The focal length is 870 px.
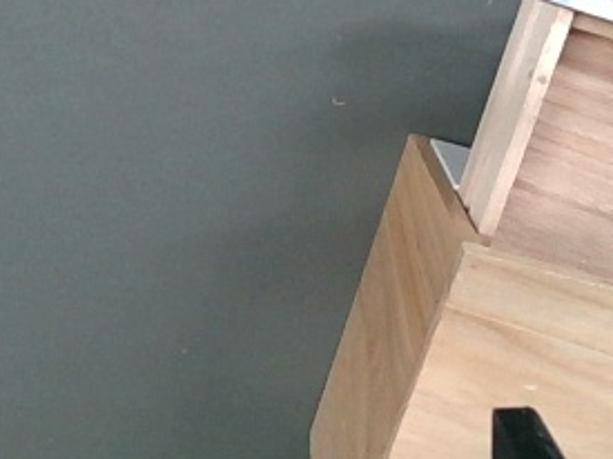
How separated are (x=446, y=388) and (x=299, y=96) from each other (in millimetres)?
247

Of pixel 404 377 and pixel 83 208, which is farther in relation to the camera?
pixel 83 208

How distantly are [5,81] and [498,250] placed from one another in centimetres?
36.6

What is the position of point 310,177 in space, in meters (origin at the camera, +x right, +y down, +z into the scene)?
(0.003, -0.039, 0.619)

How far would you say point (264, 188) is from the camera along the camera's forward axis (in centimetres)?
62.2

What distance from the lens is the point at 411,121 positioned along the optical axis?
1.983 ft

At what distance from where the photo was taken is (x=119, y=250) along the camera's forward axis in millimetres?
638

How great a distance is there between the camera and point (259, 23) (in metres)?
0.578

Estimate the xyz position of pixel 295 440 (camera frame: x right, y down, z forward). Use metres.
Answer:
(-0.009, 0.164, 0.700)

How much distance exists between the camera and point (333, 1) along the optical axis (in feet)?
1.879

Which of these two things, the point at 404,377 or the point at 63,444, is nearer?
the point at 404,377

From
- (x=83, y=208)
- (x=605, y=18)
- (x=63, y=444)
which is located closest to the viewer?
(x=605, y=18)

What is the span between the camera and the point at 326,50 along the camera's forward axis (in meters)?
0.585

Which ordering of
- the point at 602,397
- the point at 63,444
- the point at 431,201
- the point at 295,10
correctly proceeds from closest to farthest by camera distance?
the point at 602,397
the point at 431,201
the point at 295,10
the point at 63,444

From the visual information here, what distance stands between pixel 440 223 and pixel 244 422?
29.8 cm

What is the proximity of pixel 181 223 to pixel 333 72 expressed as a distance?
6.14 inches

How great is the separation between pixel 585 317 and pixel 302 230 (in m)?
0.258

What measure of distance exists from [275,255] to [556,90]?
25.1 cm

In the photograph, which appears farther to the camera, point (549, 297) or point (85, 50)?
point (85, 50)

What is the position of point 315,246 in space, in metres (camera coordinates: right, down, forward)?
(0.006, 0.011, 0.639)

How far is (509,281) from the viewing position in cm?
41.2

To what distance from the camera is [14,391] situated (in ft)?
2.233

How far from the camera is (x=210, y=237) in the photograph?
635mm
